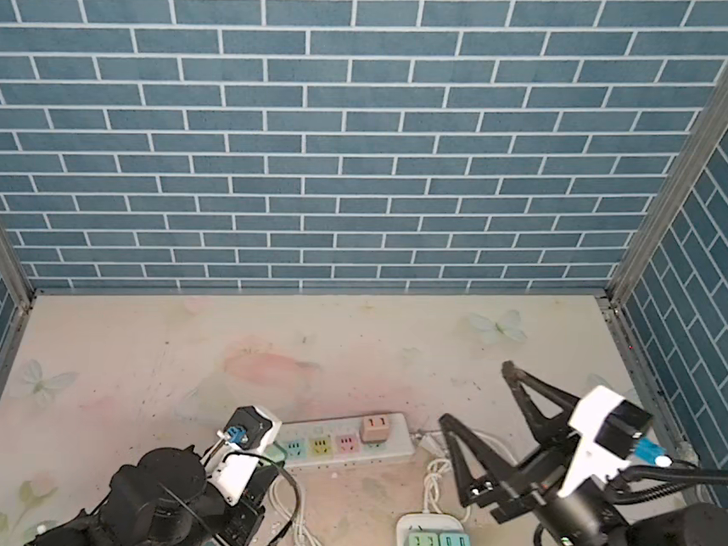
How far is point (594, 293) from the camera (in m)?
1.259
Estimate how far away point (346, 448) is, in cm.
97.7
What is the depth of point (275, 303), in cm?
122.8
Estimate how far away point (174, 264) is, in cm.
122.7
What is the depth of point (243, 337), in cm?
116.4
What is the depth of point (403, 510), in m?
0.940
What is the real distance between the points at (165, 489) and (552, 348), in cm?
90.6
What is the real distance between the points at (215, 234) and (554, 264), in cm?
66.6
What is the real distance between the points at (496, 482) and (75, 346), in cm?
87.2
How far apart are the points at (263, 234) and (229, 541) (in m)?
0.673
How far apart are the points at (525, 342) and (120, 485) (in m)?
0.894
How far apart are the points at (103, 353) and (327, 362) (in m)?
0.409
